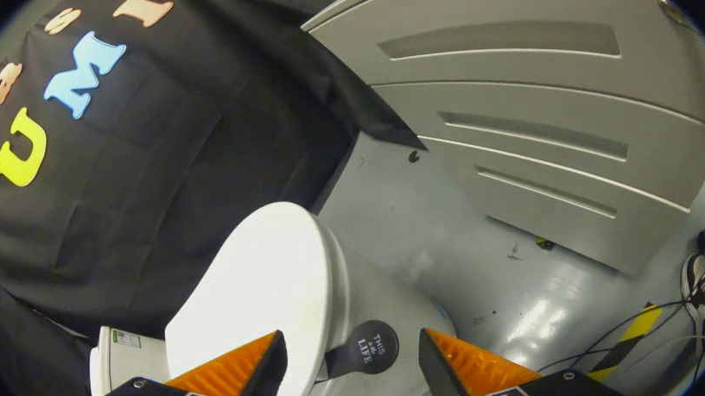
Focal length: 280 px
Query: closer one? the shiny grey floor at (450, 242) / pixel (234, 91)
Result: the shiny grey floor at (450, 242)
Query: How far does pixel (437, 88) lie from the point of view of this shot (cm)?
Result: 25.2 cm
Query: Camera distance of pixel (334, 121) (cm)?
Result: 113.6 cm
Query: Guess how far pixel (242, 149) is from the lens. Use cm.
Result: 97.4 cm
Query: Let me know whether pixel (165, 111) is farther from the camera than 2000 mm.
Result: no
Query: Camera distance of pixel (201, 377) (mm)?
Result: 81 mm
